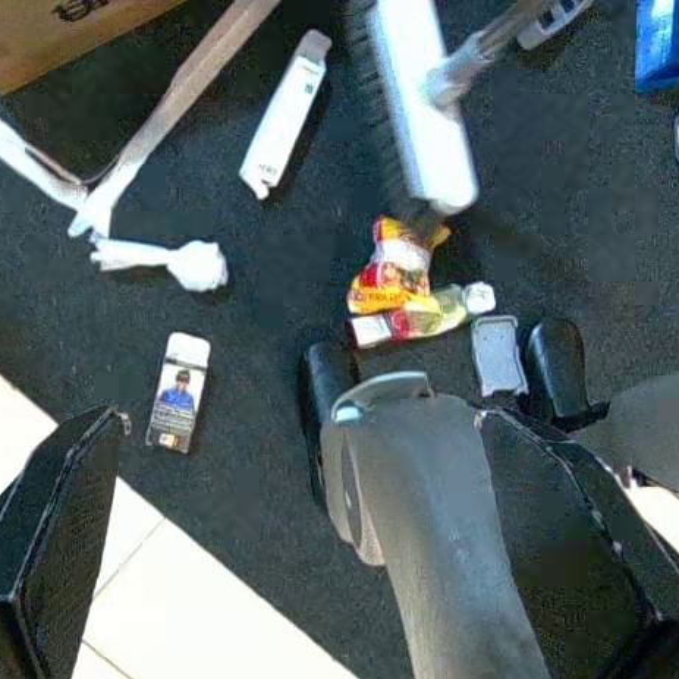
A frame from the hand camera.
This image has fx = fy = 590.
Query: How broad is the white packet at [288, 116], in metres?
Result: 0.041
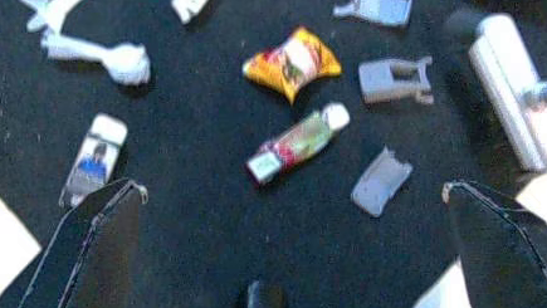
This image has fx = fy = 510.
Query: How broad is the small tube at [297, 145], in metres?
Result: 0.049
